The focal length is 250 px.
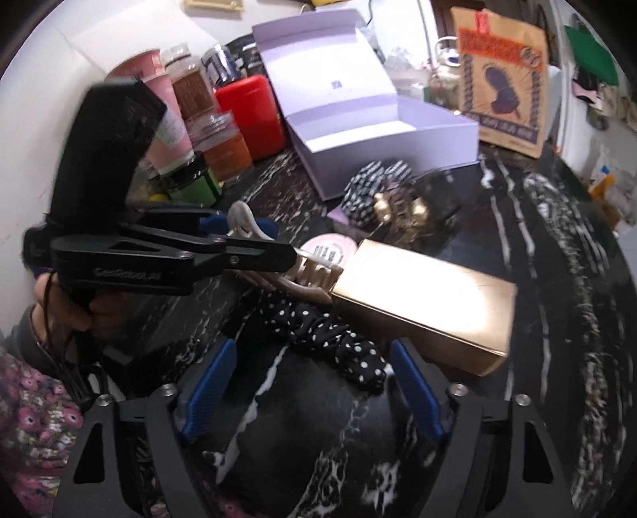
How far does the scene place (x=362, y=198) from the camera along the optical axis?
0.182 m

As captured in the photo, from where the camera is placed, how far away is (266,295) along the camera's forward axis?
0.166 meters

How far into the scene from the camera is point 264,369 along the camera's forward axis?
15.2cm

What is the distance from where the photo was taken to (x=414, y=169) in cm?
25.0

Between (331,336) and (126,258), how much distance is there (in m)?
0.111

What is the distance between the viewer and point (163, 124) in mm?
222

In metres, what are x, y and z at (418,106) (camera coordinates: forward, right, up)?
(0.319, 0.178, 0.280)

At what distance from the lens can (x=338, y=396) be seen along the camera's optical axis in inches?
5.11

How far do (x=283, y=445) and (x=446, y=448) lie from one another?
103 mm

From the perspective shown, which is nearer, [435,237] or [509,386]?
[509,386]

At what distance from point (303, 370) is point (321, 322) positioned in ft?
0.111

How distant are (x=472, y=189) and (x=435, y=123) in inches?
6.37

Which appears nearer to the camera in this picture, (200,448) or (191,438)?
(191,438)

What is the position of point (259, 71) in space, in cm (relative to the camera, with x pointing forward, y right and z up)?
(37.3, -11.2, 41.7)

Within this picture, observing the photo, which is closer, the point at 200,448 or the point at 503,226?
the point at 200,448

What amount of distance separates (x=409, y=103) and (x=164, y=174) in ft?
1.364

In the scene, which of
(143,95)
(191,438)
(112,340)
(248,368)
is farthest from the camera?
(112,340)

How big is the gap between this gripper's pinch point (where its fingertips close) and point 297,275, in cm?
4.8

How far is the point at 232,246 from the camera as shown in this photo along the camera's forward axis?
128 millimetres

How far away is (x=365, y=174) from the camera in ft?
0.672

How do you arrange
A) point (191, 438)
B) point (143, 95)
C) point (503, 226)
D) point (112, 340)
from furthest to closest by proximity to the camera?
point (112, 340) > point (503, 226) > point (143, 95) > point (191, 438)

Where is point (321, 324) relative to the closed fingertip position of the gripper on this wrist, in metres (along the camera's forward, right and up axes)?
(0.014, 0.003, 0.006)

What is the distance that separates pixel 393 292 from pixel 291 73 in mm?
455

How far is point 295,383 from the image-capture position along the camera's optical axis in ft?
0.463

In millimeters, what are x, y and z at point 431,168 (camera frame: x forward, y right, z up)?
(251, 142, 125)

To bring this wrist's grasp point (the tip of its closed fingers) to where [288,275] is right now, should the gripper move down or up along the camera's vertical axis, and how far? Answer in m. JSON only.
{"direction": "up", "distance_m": 0.034}

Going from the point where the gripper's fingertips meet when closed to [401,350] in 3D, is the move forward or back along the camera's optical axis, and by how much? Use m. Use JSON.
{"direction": "back", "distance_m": 0.028}
